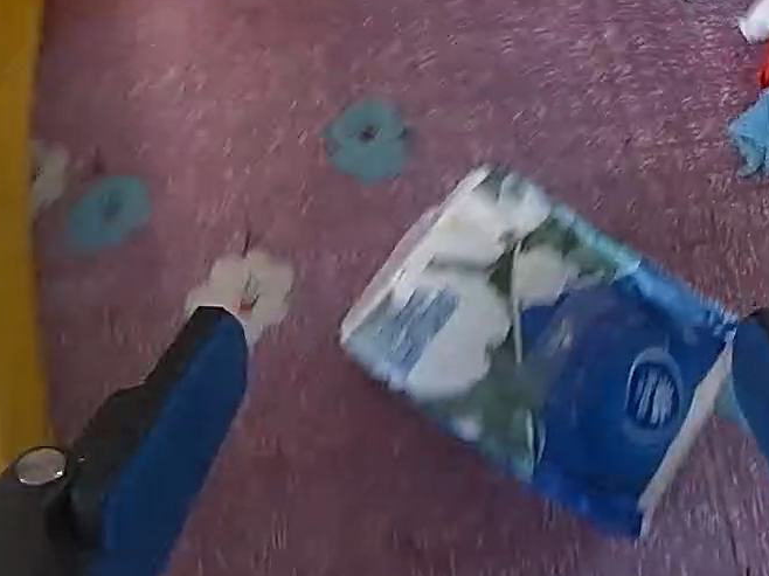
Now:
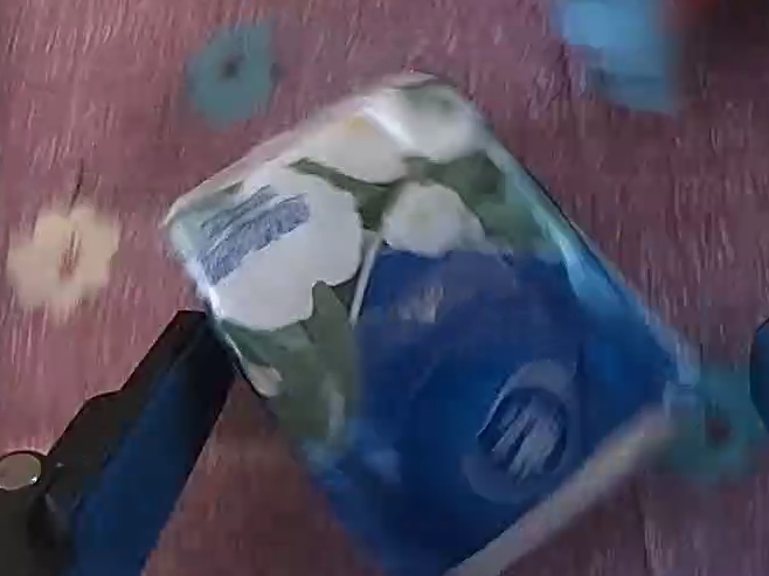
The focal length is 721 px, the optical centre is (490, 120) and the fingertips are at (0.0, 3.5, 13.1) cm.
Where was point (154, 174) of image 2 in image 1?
[315, 224]
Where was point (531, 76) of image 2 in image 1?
[604, 136]
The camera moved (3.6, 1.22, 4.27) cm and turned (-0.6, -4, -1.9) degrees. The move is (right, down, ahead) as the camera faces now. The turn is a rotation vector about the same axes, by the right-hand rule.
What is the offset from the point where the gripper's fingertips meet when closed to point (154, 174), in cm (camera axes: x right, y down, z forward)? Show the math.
Same point in image 1: (315, 224)
Lens distortion: too large to triangulate
Depth by eye ~ 13.4 cm
Right of the camera ~ -6.8 cm
Down from the camera ~ 1.1 cm
From the fingertips = (right, down, depth) - fingertips = (-6.8, 1.1, 13.4) - (0.0, 3.5, 13.1) = (-6.8, -2.4, 0.3) cm
If I closed now, would that point be between the fingertips? no
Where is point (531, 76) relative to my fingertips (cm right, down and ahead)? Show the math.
Same point in image 1: (604, 136)
Lens distortion: small
Corrected for the turn = (604, 136) rotated by (0.6, 4, 1.9) degrees = (656, 133)
Parallax in x = 656 - 531 = 125 px
Pixels from centre = 656 - 490 = 166 px
Depth = (focal length * move right - pixels from centre * move ahead) / parallax = (721 * 3.6 - 166 * 4.27) / 125 = (2595.6 - 708.82) / 125 = 1886.78 / 125 = 15.1 cm
Right of the camera = (x - centre x) * depth / focal length = (531 - 490) * 15.1 / 721 = 0.9 cm
Down from the camera = (y - centre y) * depth / focal length = (76 - 120) * 15.1 / 721 = -0.9 cm
From the fingertips = (right, down, depth) - fingertips = (0.9, -0.9, 15.1) - (0.0, 3.5, 13.1) = (0.9, -4.4, 2.0) cm
If I closed now, would that point be between the fingertips? no
